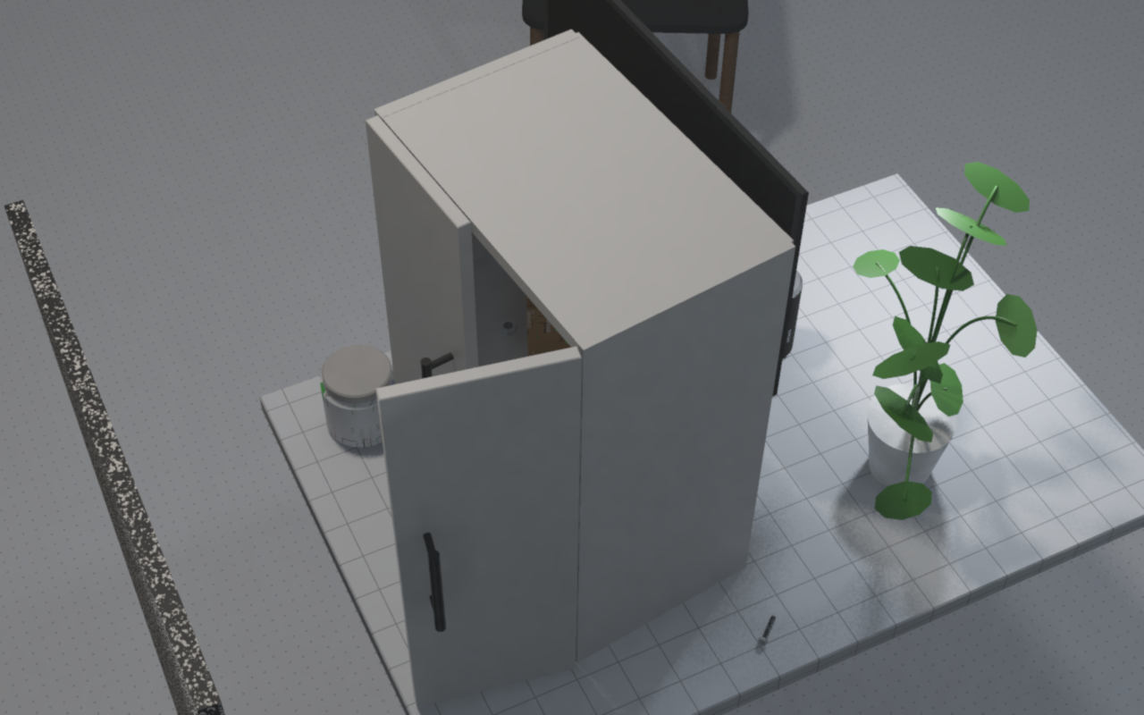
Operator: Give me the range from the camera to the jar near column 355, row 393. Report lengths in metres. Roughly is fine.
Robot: It's about 2.0 m away.
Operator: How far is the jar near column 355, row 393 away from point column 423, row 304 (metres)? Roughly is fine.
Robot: Straight line: 0.3 m.
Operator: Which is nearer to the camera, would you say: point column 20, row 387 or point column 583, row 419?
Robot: Point column 583, row 419.
